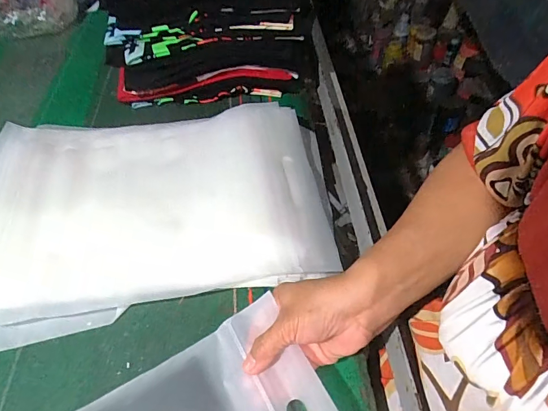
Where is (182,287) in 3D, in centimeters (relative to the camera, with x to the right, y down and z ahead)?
(-9.5, 8.4, 39.2)

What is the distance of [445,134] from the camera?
170.4 centimetres

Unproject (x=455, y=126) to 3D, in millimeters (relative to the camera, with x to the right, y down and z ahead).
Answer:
(766, -336, 1686)

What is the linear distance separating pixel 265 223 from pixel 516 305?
0.246 metres

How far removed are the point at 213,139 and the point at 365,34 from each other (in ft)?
7.120

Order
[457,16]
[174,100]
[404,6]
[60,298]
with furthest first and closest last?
[404,6] > [457,16] > [174,100] > [60,298]

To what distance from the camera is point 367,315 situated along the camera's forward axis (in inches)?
12.52

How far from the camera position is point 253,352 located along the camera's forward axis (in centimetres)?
33.1

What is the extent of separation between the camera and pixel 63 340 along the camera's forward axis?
0.376 metres

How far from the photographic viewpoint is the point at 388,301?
0.321m

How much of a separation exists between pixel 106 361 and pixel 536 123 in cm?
40.2

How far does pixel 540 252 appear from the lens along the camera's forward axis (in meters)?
0.232

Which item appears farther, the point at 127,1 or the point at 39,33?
the point at 39,33

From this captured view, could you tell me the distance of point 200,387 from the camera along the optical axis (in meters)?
0.335

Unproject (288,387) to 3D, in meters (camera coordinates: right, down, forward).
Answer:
(0.012, 0.153, 0.327)

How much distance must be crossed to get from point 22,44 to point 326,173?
663mm

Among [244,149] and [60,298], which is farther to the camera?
[244,149]

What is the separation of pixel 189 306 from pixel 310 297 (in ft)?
0.451

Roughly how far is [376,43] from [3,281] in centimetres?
238.2

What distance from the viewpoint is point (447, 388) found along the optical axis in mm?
329

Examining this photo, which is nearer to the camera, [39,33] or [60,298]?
[60,298]

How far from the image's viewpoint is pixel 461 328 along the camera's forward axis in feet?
0.931

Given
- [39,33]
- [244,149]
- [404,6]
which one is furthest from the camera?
[404,6]
